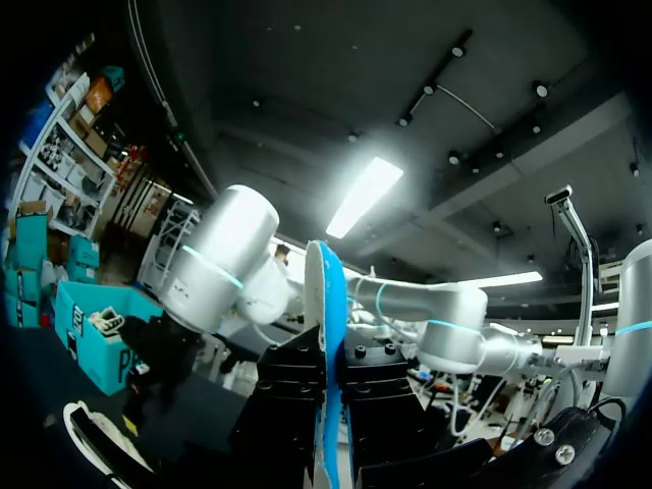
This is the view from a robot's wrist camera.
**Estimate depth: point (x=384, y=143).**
7.8ft.

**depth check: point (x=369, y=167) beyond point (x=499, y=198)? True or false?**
False.

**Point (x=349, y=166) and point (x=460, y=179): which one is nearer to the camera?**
Point (x=460, y=179).

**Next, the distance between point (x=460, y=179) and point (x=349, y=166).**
5.2ft.

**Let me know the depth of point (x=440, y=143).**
6.6ft.

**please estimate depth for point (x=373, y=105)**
6.2ft.

